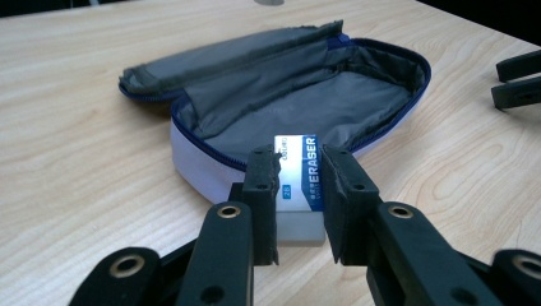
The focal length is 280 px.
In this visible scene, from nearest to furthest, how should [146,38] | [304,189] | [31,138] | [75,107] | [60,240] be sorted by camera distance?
[304,189]
[60,240]
[31,138]
[75,107]
[146,38]

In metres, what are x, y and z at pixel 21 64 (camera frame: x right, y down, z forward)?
(-0.252, -0.090, 0.277)

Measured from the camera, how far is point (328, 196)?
9.0 centimetres

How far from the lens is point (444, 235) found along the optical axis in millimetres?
180

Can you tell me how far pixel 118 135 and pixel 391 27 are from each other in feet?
1.306

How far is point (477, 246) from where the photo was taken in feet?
0.579

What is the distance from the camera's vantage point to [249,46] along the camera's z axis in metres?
0.244

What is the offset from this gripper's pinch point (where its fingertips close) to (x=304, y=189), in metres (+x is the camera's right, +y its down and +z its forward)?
(0.002, 0.005, -0.015)

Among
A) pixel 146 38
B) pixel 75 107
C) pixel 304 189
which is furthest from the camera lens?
pixel 146 38

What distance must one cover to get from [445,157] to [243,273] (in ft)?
0.771

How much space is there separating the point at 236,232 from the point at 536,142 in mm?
316

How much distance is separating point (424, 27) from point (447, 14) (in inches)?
3.70

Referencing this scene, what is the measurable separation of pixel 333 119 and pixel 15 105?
0.891 ft

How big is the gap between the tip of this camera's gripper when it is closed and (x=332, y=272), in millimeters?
80

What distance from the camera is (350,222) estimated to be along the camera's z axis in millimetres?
76

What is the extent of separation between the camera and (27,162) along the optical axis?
0.196 meters

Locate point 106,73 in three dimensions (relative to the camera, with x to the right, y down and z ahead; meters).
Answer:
(-0.166, -0.081, 0.278)

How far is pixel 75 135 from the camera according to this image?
217mm

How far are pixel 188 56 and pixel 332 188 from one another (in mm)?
223

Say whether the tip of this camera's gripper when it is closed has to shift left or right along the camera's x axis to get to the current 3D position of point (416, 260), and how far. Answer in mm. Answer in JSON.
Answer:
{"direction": "right", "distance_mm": 19}

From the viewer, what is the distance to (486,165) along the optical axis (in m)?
0.228

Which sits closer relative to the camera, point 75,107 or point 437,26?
point 75,107

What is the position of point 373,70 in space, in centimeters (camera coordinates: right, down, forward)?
(10.5, -8.5, 28.4)

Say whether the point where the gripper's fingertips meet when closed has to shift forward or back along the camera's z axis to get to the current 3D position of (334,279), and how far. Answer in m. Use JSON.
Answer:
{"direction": "forward", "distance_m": 0.043}

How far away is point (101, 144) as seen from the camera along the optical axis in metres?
0.212

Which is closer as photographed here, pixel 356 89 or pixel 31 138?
pixel 31 138

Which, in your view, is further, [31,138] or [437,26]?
[437,26]
